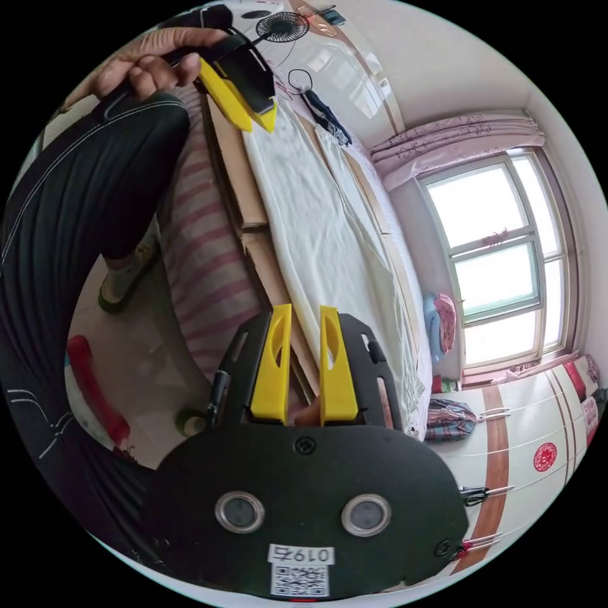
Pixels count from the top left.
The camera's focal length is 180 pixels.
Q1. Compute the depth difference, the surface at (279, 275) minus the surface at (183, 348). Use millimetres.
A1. around -514 mm

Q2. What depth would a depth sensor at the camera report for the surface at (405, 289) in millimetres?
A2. around 970 mm

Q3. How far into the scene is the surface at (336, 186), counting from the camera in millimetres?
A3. around 441 mm

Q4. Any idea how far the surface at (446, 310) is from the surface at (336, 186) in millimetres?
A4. around 2014 mm

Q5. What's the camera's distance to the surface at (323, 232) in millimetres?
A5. around 351 mm

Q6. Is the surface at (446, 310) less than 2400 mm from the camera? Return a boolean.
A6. true

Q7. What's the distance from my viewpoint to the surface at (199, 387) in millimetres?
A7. around 768 mm

